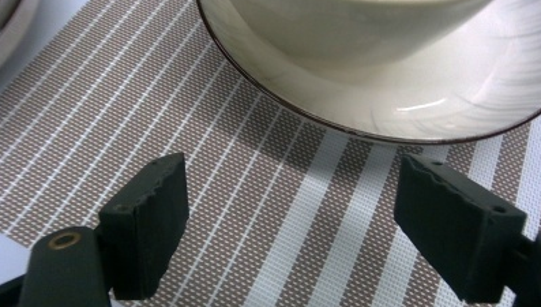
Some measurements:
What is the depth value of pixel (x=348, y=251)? 4.9 inches.
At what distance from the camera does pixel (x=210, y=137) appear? 5.5 inches.
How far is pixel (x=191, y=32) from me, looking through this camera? 6.3 inches.
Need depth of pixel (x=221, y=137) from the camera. 5.5 inches.
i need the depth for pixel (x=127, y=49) 6.1 inches.
